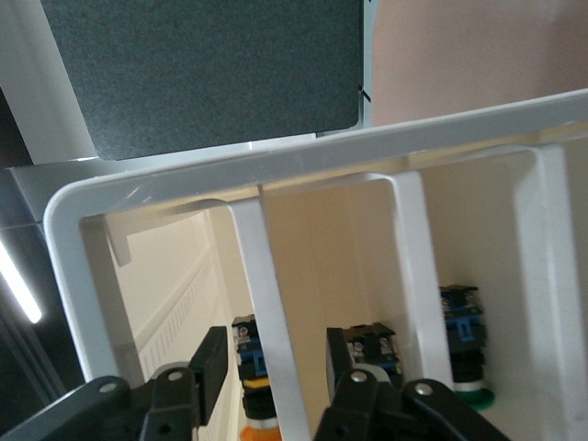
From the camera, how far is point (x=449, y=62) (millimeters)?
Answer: 367
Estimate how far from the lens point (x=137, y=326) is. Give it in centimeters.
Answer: 16.4
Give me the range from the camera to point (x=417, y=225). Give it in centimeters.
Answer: 14.9
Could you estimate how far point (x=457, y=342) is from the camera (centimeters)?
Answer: 23.0
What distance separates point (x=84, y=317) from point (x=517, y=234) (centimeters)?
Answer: 19.9
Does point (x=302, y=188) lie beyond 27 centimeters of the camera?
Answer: no
